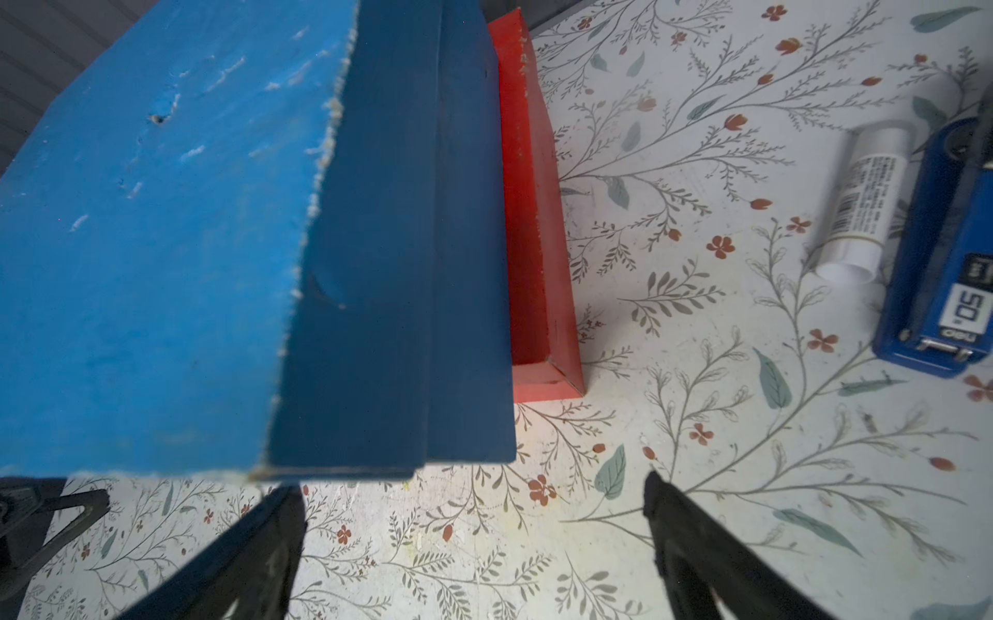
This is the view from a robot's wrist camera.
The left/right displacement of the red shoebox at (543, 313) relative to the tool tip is 29 mm right.
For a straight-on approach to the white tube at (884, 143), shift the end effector 243 mm right and 75 mm up.
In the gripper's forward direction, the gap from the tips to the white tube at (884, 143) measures 168 mm.
